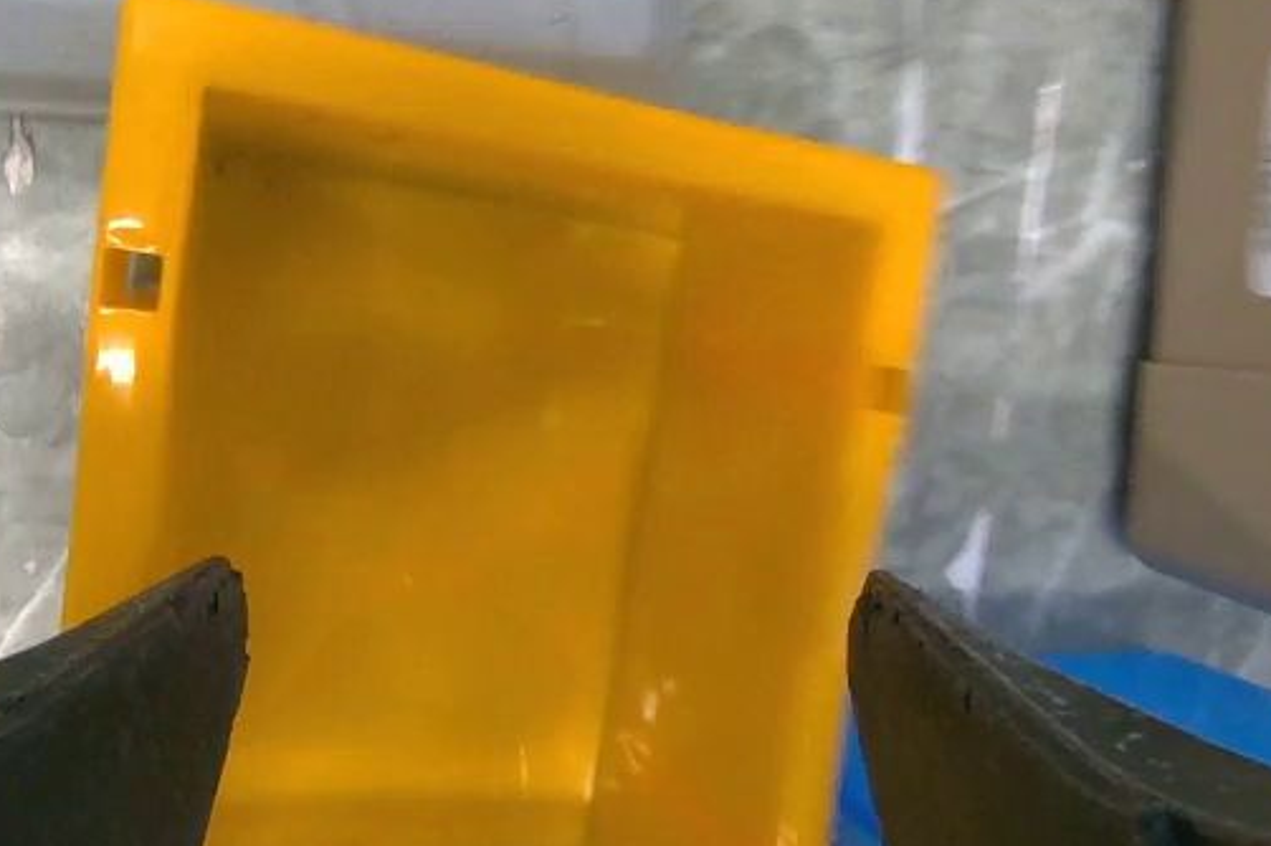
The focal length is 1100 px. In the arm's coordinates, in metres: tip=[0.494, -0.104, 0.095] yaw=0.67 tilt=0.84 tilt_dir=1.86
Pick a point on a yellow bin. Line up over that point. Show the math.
Yellow bin: at (502, 312)
Where the gripper would land: (430, 506)
Gap right in the image ~ 0.013 m
Gap up in the image ~ 0.037 m
Image right, in the arm's axes = (cos(yaw), sin(yaw)) = (cos(0.67), sin(0.67)) = (0.784, 0.621)
Image up, in the arm's axes = (-sin(yaw), cos(yaw)) = (-0.621, 0.784)
Move = gap right * image right + gap up * image up = 0.013 * (0.784, 0.621) + 0.037 * (-0.621, 0.784) = (-0.013, 0.037) m
Target = tip + move = (0.494, -0.104) + (-0.013, 0.037) = (0.481, -0.067) m
Distance to move = sqrt((-0.013)**2 + 0.037**2) = 0.039 m
Lined up already (within 0.02 m)? 0.039 >= 0.02, so no
